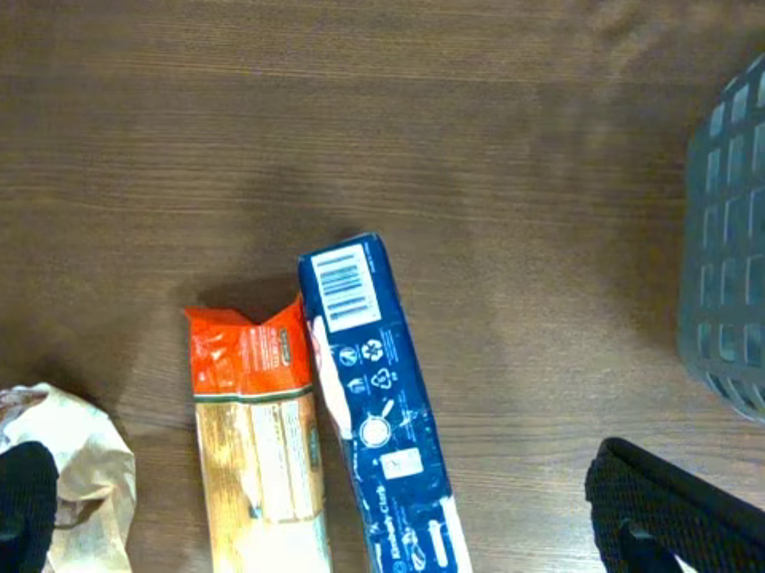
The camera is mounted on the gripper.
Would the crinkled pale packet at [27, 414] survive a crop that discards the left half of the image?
no

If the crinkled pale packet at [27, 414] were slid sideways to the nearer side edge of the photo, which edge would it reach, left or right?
left

